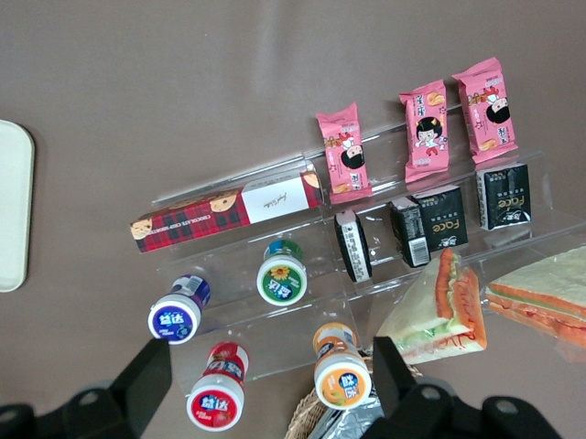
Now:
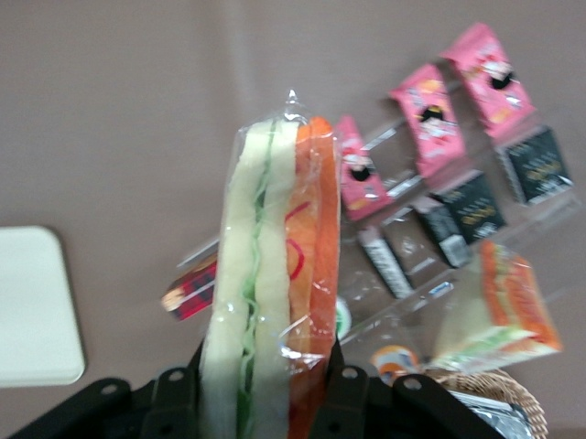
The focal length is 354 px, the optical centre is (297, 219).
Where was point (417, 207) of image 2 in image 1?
[395, 204]
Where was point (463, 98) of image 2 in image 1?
[462, 120]
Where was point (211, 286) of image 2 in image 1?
[184, 226]
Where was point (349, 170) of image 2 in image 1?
[341, 154]
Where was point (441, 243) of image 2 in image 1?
[408, 241]
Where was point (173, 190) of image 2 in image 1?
[167, 127]
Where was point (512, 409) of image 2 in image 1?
hidden
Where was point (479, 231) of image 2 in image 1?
[442, 242]
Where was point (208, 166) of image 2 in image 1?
[208, 114]
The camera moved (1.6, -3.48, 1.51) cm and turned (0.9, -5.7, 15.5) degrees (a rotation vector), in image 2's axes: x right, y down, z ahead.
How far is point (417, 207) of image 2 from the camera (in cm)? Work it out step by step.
Same point in image 1: (395, 204)
Lens distortion: small
Corrected for the turn = (395, 204) rotated by (-0.9, 5.7, -15.5) degrees = (426, 178)
Parallax in y = 178 − 207 = -29 px
Pixels from centre = 178 − 219 = -41 px
Depth = (focal length × move down − pixels from centre × move ahead) ÷ parallax = (354 × (-3.48) − (-41) × 1.51) ÷ (-29) = (-1231.92 − (-61.91)) ÷ (-29) = -1170.01 ÷ (-29) = 40.3 cm
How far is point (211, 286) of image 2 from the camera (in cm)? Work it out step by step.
Same point in image 1: (184, 226)
Lens distortion: small
Corrected for the turn = (184, 226) rotated by (-0.9, 5.7, -15.5) degrees = (228, 256)
Parallax in y = 256 − 286 = -30 px
Pixels from centre = 256 − 219 = 37 px
Depth = (focal length × move down − pixels from centre × move ahead) ÷ parallax = (354 × (-3.48) − 37 × 1.51) ÷ (-30) = (-1231.92 − 55.87) ÷ (-30) = -1287.79 ÷ (-30) = 42.9 cm
